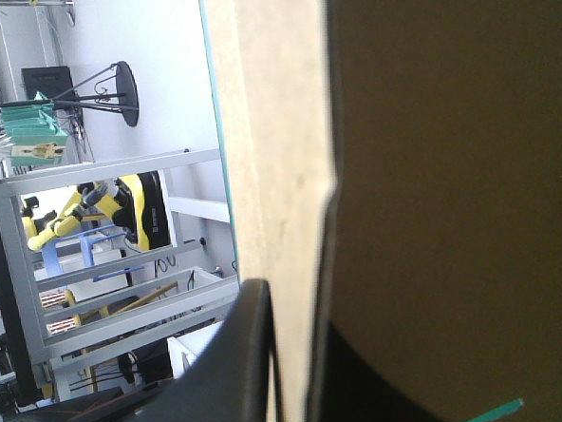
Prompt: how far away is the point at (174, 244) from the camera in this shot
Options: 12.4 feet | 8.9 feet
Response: 8.9 feet

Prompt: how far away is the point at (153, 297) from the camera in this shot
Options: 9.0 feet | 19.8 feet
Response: 9.0 feet

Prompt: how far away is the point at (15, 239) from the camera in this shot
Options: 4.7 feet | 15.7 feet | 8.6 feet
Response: 4.7 feet

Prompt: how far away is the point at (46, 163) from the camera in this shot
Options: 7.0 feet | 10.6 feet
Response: 10.6 feet

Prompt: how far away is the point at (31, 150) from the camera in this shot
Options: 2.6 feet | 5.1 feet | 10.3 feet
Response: 10.3 feet

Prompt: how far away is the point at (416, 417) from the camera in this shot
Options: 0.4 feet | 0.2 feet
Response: 0.2 feet

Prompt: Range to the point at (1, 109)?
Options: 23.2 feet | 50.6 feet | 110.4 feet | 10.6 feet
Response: 10.6 feet

